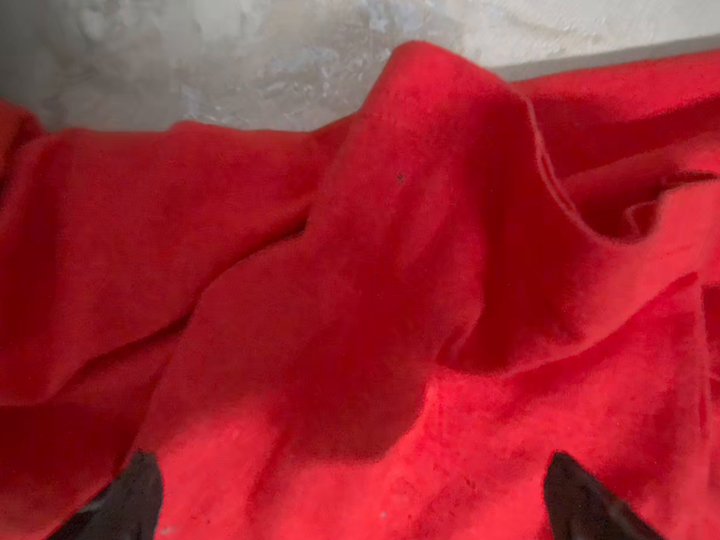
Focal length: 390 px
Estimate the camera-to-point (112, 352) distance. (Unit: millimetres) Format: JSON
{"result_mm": 103}
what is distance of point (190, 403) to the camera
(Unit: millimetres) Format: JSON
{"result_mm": 106}
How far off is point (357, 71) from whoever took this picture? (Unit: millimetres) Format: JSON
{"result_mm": 130}
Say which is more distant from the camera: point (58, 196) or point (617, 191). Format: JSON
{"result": "point (617, 191)"}
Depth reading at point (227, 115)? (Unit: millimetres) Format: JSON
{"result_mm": 129}
